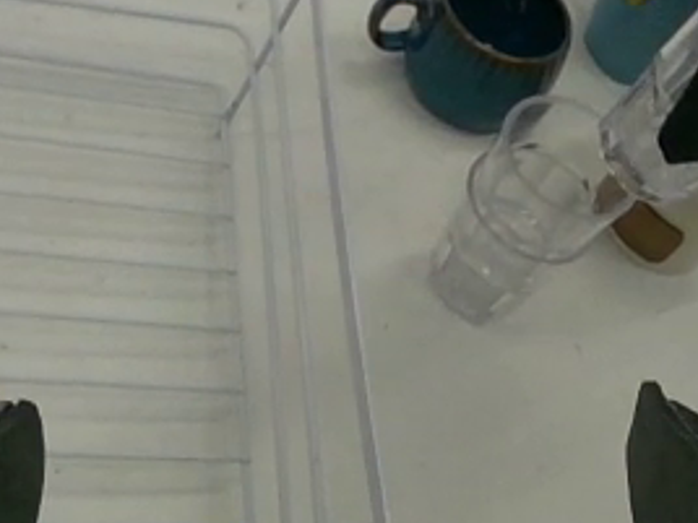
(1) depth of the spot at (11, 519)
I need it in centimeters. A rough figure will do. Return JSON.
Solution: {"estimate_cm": 14}
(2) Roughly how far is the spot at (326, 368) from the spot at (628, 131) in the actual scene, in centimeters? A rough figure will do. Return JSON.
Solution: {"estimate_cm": 17}
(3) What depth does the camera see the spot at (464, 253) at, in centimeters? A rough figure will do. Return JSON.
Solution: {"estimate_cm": 46}
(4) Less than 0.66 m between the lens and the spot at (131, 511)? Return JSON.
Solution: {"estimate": true}
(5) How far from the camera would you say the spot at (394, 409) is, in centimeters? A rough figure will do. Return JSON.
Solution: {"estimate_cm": 45}
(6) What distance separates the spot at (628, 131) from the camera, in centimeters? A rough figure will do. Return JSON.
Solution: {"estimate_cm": 39}
